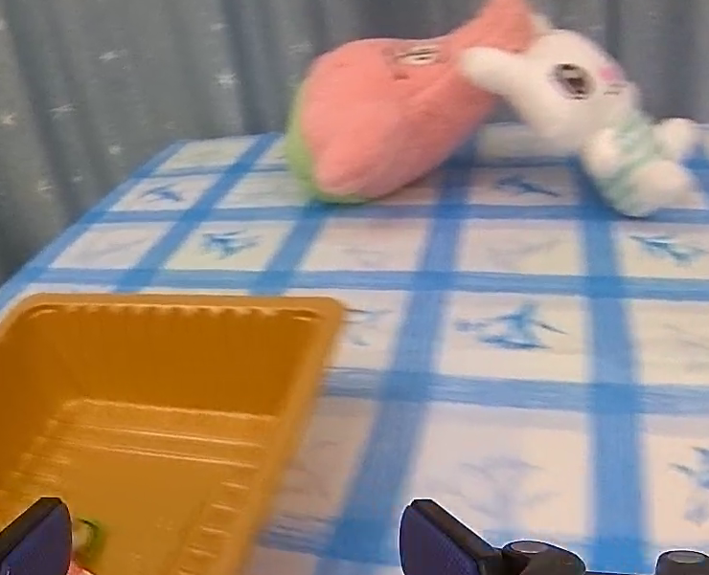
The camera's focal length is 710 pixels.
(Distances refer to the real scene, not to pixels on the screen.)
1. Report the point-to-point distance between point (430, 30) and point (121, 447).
approx. 65.7 centimetres
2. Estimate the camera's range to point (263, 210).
approx. 64.6 centimetres
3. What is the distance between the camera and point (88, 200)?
approx. 99.6 centimetres
